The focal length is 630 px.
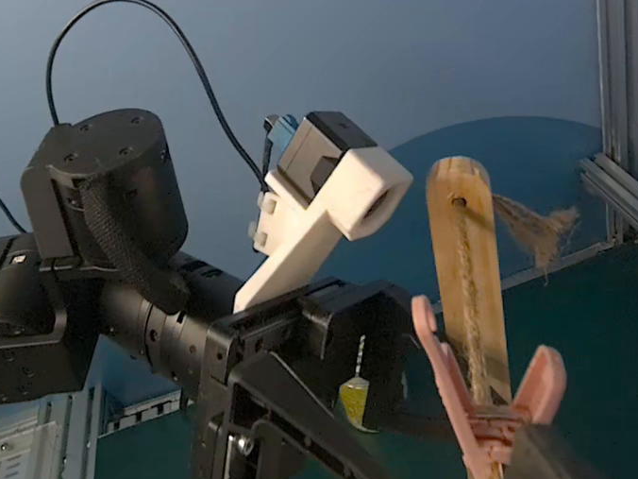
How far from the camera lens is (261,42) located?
0.66 metres

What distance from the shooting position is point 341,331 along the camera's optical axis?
29.8 cm

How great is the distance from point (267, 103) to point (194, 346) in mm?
440

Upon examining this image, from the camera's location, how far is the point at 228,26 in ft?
2.11

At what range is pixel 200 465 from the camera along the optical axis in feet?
0.86

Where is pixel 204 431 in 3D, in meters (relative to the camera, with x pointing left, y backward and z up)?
(0.047, -0.265, -0.068)

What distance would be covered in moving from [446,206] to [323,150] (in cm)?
5.6

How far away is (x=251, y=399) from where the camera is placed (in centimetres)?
25.5

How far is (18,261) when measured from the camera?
33.2 centimetres

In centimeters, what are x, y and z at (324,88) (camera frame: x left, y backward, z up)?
(-0.4, -70.8, 16.2)

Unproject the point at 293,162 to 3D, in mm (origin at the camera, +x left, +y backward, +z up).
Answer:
(12, -286, 34)

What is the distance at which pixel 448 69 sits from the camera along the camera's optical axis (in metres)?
0.73

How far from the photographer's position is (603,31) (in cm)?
74.5

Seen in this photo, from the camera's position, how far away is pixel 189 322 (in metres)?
0.31

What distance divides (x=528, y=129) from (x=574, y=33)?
116 mm

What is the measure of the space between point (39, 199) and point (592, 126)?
716 mm

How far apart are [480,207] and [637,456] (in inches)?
19.93

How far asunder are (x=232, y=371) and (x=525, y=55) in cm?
61.6
